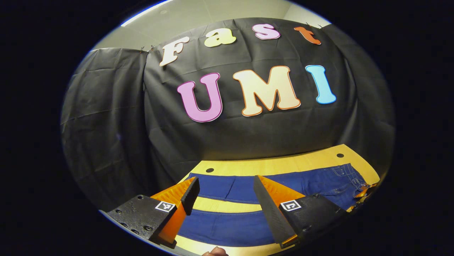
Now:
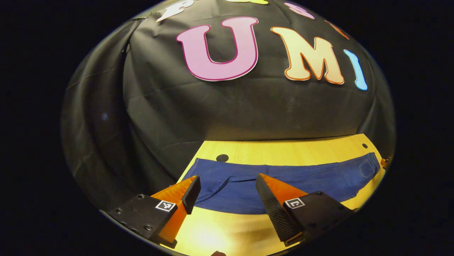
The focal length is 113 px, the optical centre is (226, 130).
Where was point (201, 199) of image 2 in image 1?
hidden
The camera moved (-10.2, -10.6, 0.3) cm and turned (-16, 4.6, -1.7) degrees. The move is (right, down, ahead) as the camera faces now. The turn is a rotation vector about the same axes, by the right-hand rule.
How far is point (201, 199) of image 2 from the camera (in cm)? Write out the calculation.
In image 1: hidden, so can't triangulate
Estimated depth ≈ 28.3 cm
